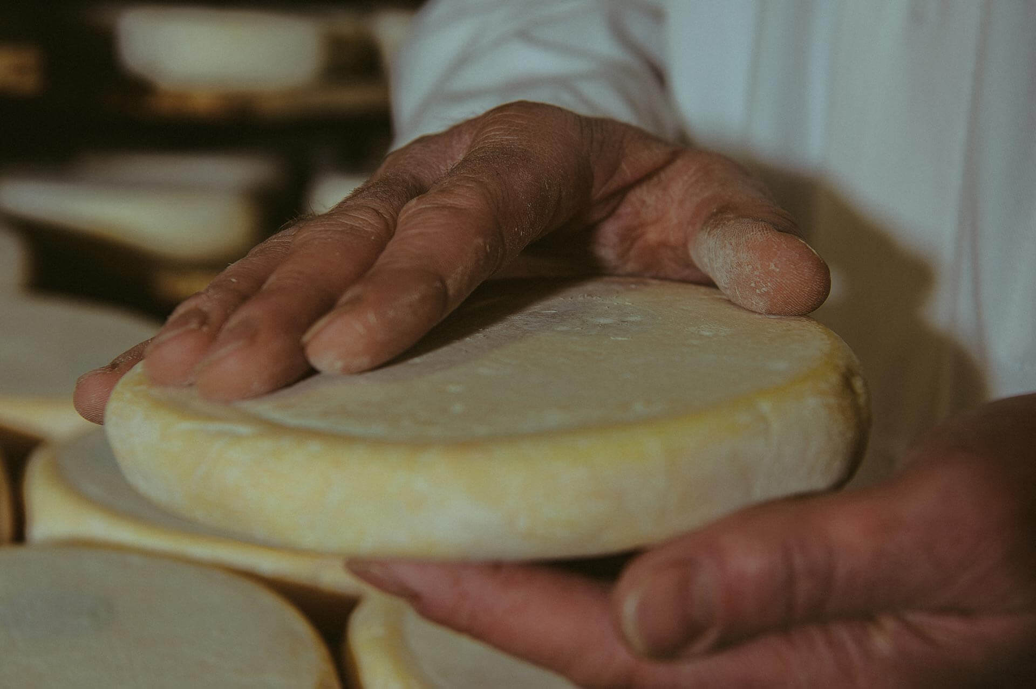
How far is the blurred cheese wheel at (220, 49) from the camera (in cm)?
117.7
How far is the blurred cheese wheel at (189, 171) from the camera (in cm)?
127.2
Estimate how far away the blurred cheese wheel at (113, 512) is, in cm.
53.0
